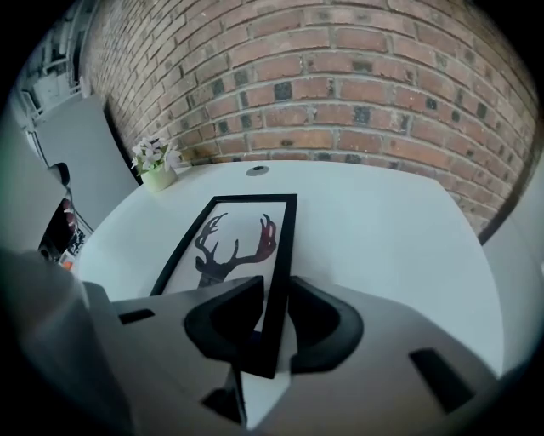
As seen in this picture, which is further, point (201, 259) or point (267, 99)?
point (267, 99)

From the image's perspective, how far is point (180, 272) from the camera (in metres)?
0.134

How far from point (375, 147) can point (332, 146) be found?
0.111 m

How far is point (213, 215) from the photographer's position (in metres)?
0.192

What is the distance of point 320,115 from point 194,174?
0.428 m

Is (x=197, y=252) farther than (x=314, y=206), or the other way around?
(x=314, y=206)

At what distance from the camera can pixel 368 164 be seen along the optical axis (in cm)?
28.6

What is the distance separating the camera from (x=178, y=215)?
22.8 cm

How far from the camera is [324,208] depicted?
19.0 centimetres

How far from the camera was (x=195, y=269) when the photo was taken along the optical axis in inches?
5.36

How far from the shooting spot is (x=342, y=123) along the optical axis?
0.800ft

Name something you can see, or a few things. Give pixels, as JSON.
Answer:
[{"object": "brick wall", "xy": [357, 77]}]

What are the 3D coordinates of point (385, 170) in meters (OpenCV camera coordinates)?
(0.278, -0.111, 0.252)

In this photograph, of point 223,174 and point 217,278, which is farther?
point 223,174

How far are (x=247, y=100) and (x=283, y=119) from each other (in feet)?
0.360

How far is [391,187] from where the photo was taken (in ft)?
0.668

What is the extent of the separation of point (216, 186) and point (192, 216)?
0.350 ft

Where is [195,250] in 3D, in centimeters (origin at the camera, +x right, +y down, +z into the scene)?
(-10.6, 4.8, 15.1)
